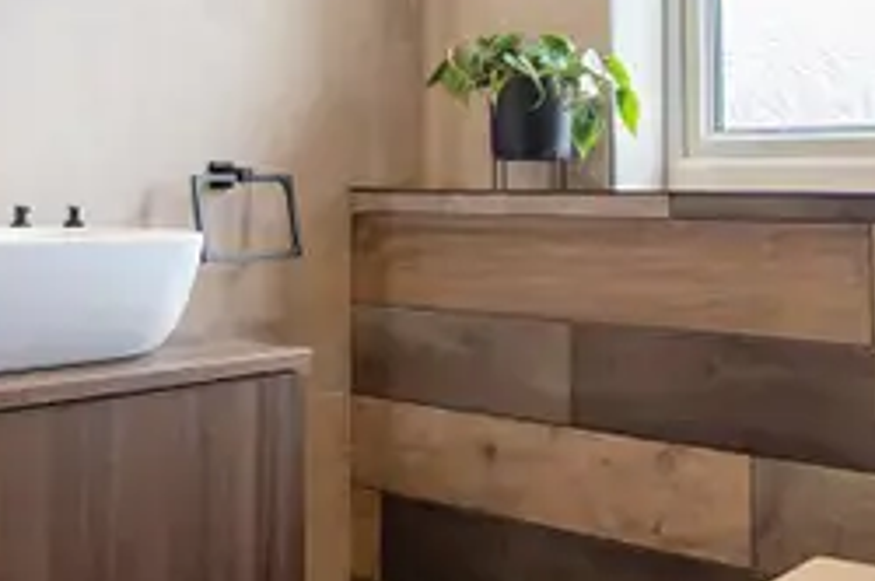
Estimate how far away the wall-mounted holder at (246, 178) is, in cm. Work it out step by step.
Endpoints: (191, 213), (298, 213)
Actual span ≈ 16.4 cm
Span in pixels = 298 − 191 = 107 px
Focal length ≈ 1290 px
Depth = focal length × actual span / span in pixels = 1290 × 16.4 / 107 = 197.7 cm
